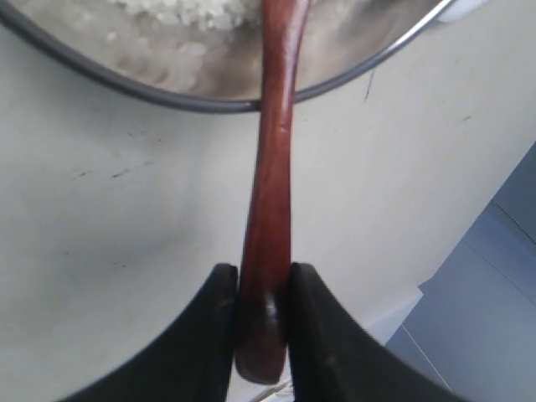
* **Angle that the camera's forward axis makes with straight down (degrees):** 59°
